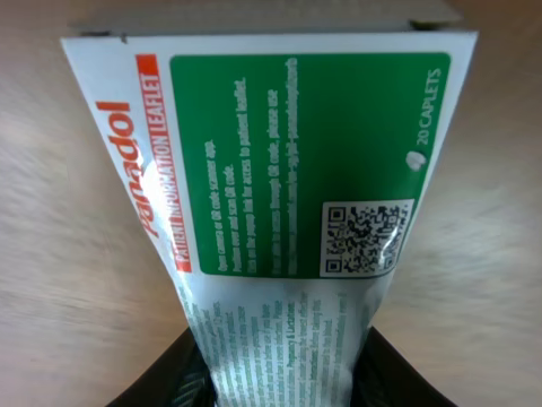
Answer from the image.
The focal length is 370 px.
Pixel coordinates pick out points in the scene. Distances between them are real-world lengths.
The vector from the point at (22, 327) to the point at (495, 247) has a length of 0.197 m.
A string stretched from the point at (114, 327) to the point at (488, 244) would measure 0.152 m.
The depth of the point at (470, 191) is 0.109 m.
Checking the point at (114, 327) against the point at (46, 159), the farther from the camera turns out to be the point at (114, 327).
